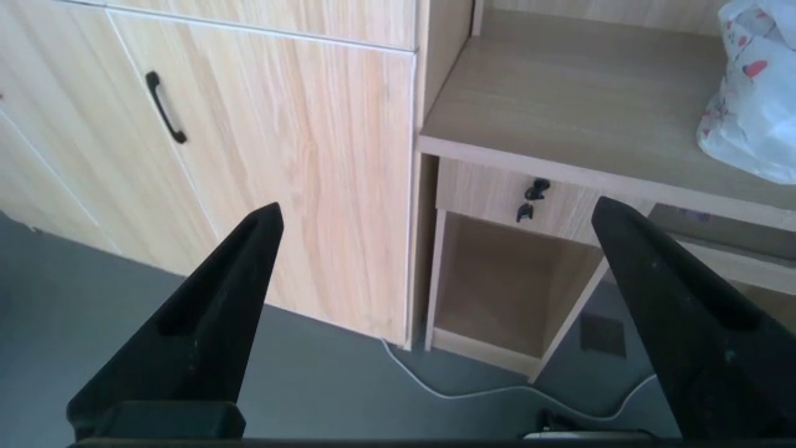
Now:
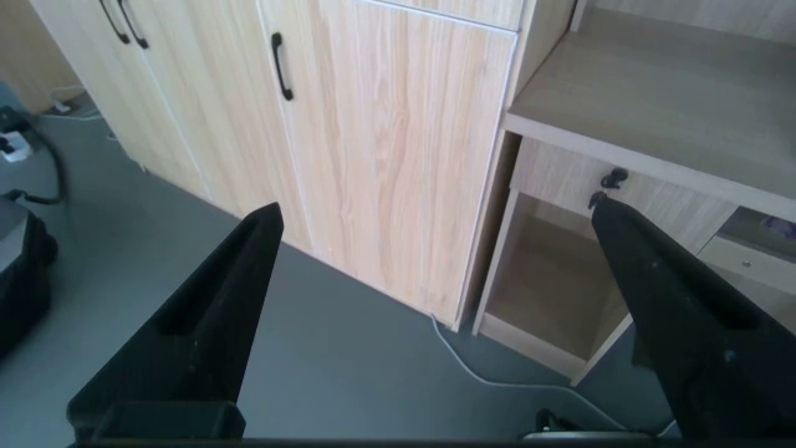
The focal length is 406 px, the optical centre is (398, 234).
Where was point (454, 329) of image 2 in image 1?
[407, 348]
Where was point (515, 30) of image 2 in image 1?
[412, 50]
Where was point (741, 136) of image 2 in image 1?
[648, 131]
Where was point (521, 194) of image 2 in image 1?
[449, 213]
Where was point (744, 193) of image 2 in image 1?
[658, 190]
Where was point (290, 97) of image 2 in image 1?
[183, 139]
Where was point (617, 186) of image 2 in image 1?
[541, 196]
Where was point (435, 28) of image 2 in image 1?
[327, 53]
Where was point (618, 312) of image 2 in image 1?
[563, 308]
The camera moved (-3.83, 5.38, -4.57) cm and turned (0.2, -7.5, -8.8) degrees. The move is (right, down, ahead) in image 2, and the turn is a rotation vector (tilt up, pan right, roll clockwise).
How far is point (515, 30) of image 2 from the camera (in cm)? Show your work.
In image 1: (412, 50)
Lens distortion: small
With the camera's turn undone = (412, 50) rotated by (-0.2, 7.5, 8.8) degrees = (494, 57)
Shift in y = 57 - 30 = 27 px
Pixels from centre = 57 - 234 = -177 px
Depth = (focal length × move down - pixels from centre × move ahead) / shift = (406 × 5.38 - (-177) × (-4.57)) / 27 = (2184.28 - 808.89) / 27 = 1375.39 / 27 = 50.9 cm
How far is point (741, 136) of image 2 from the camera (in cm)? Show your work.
In image 1: (648, 131)
Lens distortion: small
With the camera's turn undone = (648, 131) rotated by (-0.2, 7.5, 8.8) degrees = (742, 170)
Shift in y = 170 - 136 = 34 px
Pixels from centre = 170 - 234 = -64 px
Depth = (focal length × move down - pixels from centre × move ahead) / shift = (406 × 5.38 - (-64) × (-4.57)) / 34 = (2184.28 - 292.48) / 34 = 1891.8 / 34 = 55.6 cm
